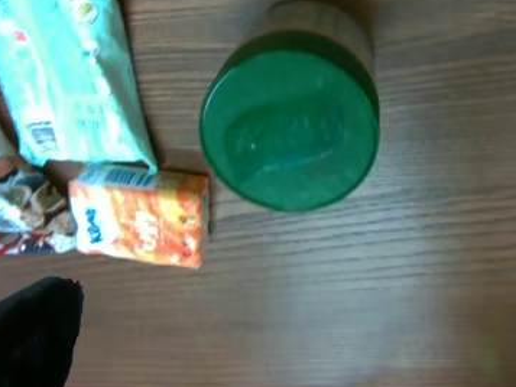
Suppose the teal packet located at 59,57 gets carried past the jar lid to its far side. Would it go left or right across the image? right
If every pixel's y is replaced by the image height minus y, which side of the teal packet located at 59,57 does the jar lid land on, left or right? right
